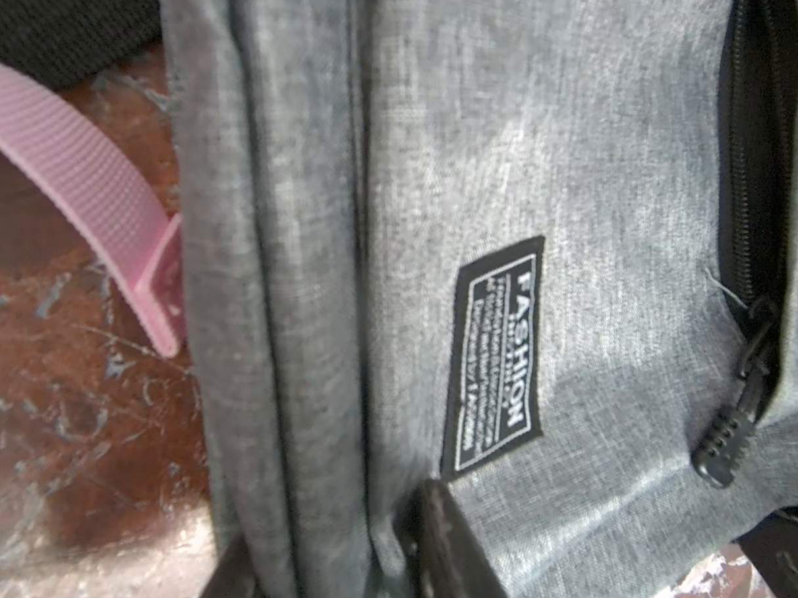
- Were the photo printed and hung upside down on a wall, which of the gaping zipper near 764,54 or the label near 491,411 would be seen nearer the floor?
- The gaping zipper.
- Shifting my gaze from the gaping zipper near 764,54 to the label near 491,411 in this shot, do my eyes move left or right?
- Left.
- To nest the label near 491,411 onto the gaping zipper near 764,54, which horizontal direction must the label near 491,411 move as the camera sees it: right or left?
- Right.
